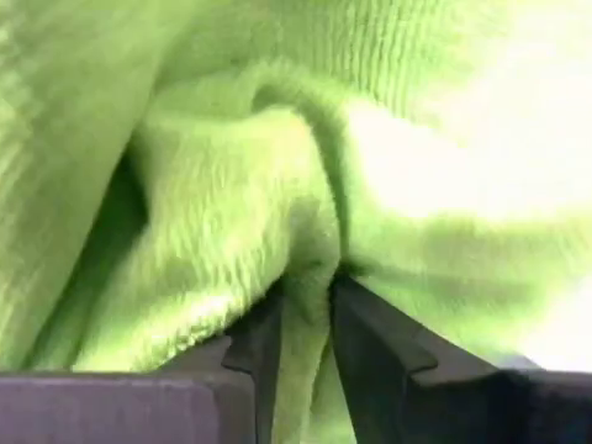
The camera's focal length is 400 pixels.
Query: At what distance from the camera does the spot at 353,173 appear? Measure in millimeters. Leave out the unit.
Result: 96
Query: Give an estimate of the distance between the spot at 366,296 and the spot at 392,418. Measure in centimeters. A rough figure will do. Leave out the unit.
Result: 3
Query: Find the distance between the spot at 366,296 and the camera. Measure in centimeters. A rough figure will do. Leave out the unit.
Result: 9
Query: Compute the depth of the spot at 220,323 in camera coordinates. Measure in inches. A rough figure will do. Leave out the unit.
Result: 3
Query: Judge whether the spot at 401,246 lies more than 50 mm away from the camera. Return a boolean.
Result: True
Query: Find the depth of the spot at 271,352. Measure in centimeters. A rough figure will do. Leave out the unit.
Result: 8
